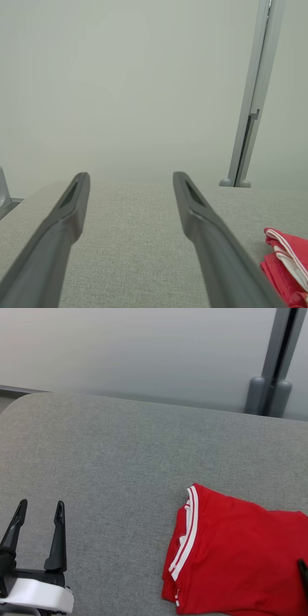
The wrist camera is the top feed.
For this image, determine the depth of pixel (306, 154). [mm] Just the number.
776
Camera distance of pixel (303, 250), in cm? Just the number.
26.5
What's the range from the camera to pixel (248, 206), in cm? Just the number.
41.2
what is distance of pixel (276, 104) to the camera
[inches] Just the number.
28.7
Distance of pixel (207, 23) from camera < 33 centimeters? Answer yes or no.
No.
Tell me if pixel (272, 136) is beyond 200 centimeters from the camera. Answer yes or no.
No.
